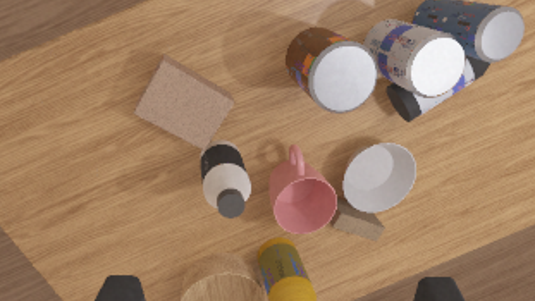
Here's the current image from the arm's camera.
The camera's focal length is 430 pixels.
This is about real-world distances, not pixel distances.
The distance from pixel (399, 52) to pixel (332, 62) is 8cm.
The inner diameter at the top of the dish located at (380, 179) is 10cm.
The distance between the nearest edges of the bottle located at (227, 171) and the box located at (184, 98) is 1cm.
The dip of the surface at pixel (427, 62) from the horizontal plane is 0°.
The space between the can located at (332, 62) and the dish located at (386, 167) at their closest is 9cm.
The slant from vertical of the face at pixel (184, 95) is 90°.
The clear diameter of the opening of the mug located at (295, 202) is 8cm.
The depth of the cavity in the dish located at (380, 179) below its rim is 3cm.
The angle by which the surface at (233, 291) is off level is 0°.
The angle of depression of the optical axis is 64°.
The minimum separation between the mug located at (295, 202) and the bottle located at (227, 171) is 4cm.
